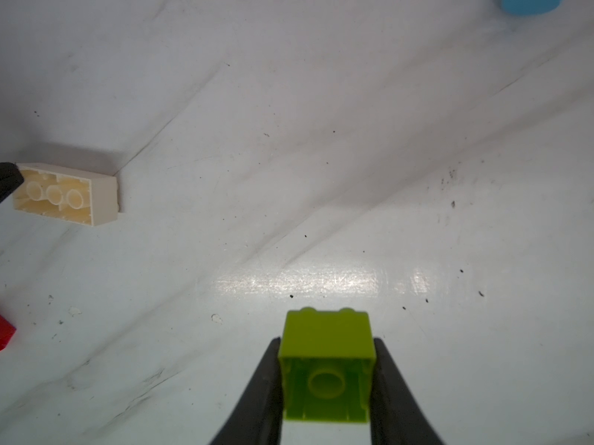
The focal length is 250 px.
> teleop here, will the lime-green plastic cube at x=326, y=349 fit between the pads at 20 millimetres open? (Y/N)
N
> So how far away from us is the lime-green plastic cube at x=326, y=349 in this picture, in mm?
82
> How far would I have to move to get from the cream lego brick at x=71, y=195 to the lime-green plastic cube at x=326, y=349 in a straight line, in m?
0.205
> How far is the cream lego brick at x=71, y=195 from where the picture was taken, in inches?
6.8
